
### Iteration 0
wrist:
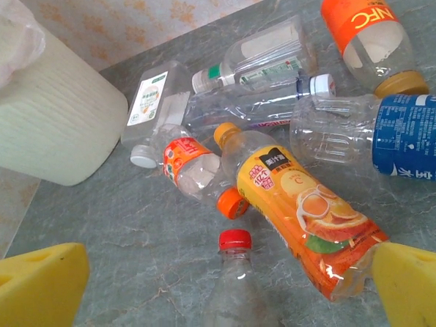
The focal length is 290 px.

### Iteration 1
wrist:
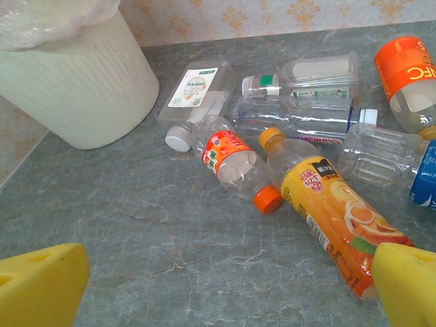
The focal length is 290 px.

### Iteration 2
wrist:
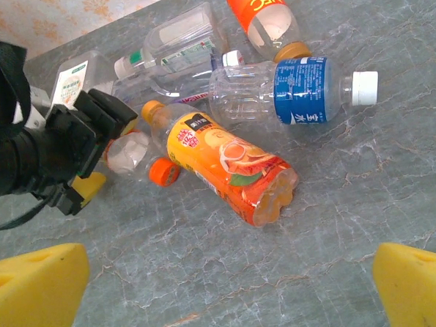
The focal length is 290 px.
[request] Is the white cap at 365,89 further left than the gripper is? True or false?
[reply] False.
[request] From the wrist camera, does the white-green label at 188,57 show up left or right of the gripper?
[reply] left
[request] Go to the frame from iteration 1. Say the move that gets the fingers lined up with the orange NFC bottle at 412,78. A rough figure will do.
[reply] Move 20 cm right and 0 cm up to align with the orange NFC bottle at 412,78.
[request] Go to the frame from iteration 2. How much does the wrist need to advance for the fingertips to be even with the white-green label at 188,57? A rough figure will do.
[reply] 31 cm ahead.
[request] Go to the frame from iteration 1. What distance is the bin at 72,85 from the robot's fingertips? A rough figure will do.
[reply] The gap is 42 cm.
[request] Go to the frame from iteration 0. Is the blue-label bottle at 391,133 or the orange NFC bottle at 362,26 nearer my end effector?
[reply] The blue-label bottle, it's closer.
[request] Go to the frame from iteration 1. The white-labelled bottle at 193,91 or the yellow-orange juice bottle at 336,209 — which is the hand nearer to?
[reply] The answer is the yellow-orange juice bottle.
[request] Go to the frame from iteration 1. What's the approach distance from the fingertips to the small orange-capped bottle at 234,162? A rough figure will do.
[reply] Around 23 cm to go.
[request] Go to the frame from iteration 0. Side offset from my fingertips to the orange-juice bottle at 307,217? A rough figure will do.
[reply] Roughly 6 cm right for the orange-juice bottle at 307,217.
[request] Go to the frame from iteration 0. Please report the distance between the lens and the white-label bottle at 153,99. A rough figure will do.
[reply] It's 42 cm away.
